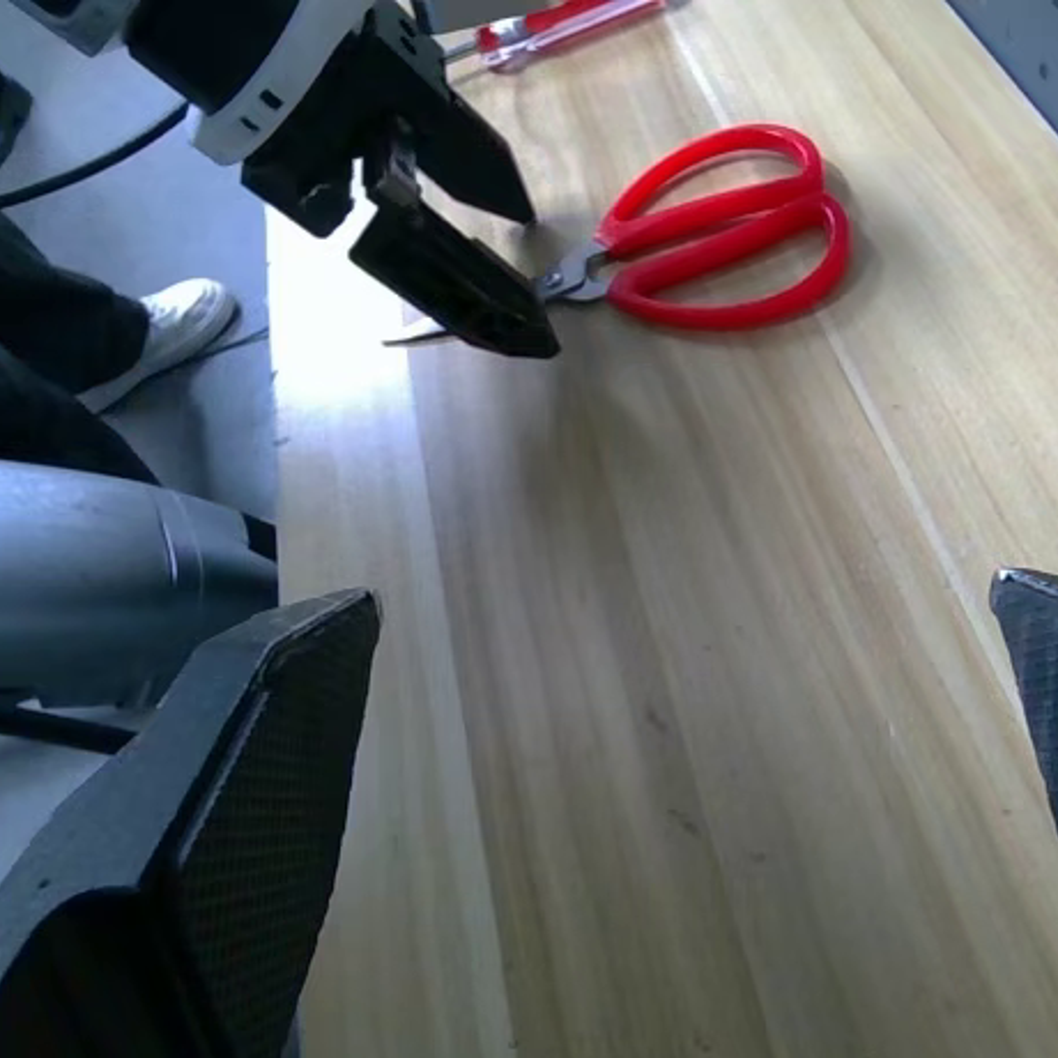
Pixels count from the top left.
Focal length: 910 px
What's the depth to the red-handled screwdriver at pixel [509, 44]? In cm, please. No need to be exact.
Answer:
The camera is 40 centimeters from the red-handled screwdriver at pixel [509, 44].
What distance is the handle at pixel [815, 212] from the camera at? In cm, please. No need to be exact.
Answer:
Somewhere near 31 centimeters.
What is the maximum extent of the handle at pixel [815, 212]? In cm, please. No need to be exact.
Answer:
Roughly 7 centimeters.
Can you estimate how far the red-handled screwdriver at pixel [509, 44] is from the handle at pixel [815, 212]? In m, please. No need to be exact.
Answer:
Estimated: 0.19 meters.
